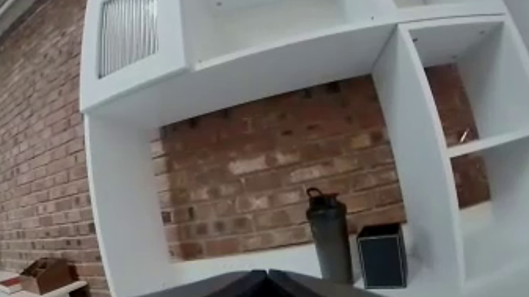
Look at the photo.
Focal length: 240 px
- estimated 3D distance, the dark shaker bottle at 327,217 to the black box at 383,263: 0.146 meters
